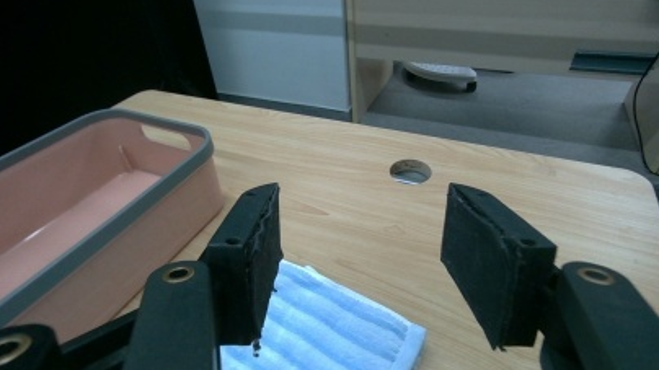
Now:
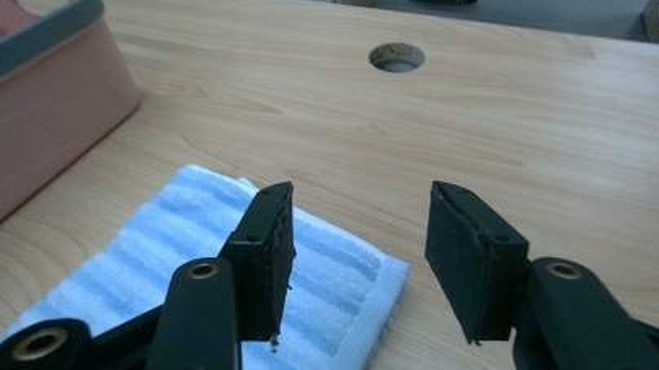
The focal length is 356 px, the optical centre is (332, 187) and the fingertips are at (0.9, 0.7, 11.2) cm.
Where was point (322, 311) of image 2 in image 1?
[371, 360]
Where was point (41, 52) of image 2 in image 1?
[180, 182]
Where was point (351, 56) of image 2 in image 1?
[376, 169]
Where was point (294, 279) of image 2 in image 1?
[350, 338]
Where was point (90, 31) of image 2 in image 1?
[206, 164]
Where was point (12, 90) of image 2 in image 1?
[162, 207]
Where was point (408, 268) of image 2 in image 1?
[426, 332]
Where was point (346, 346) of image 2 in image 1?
out of view
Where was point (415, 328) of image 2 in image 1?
out of view
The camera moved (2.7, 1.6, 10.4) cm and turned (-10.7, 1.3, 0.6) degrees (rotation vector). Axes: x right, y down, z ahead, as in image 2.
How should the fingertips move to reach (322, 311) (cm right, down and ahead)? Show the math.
In image 1: (371, 360)
Lens distortion: small
Without the rotation = (371, 360) rotated by (10.7, -1.3, -0.6) degrees = (362, 283)
Parallax in x = 362 - 322 = 40 px
Pixels from centre = 362 - 332 = 30 px
Depth = (focal length × move right - pixels from centre × move ahead) / parallax = (356 × 2.7 - 30 × 10.4) / 40 = (961.2 - 312) / 40 = 649.2 / 40 = 16.2 cm
Right of the camera = (x - centre x) × depth / focal length = (322 - 332) × 16.2 / 356 = -0.5 cm
Down from the camera = (y - centre y) × depth / focal length = (311 - 187) × 16.2 / 356 = 5.6 cm
From the fingertips = (right, down, depth) - fingertips = (-0.5, 5.6, 16.2) - (0.9, 0.7, 11.2) = (-1.4, 4.9, 5.0) cm
Between the fingers? no
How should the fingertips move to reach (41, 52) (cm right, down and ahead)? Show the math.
In image 1: (180, 182)
Lens distortion: small
Without the rotation = (180, 182) rotated by (10.7, -1.3, -0.6) degrees = (167, 116)
Parallax in x = 167 - 41 = 126 px
Pixels from centre = 167 - 332 = -165 px
Depth = (focal length × move right - pixels from centre × move ahead) / parallax = (356 × 2.7 - (-165) × 10.4) / 126 = (961.2 - (-1716)) / 126 = 2677.2 / 126 = 21.2 cm
Right of the camera ≈ -17.5 cm
Down from the camera ≈ -8.1 cm
From the fingertips = (right, down, depth) - fingertips = (-17.5, -8.1, 21.2) - (0.9, 0.7, 11.2) = (-18.4, -8.8, 10.0) cm
Between the fingers? no
